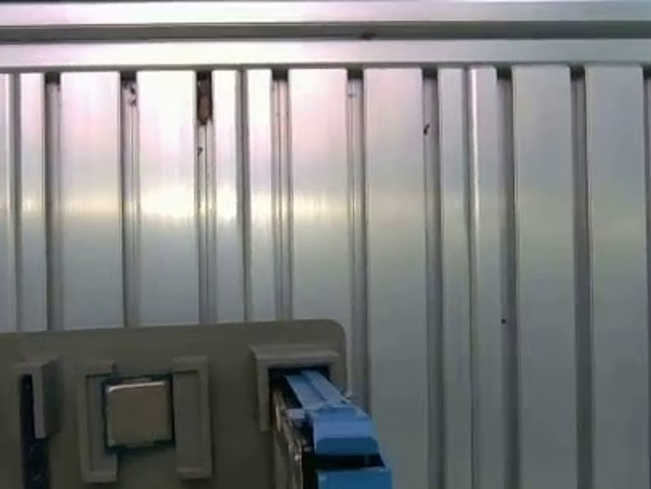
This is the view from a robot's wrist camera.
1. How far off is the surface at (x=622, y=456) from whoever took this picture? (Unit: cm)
Approximately 35.3 centimetres
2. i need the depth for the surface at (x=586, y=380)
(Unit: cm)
Approximately 35.4 centimetres
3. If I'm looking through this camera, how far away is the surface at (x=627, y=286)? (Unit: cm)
Approximately 36.0 centimetres
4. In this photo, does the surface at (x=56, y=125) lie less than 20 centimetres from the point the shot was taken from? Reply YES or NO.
NO
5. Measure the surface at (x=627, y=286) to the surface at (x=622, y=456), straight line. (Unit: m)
Approximately 0.091 metres
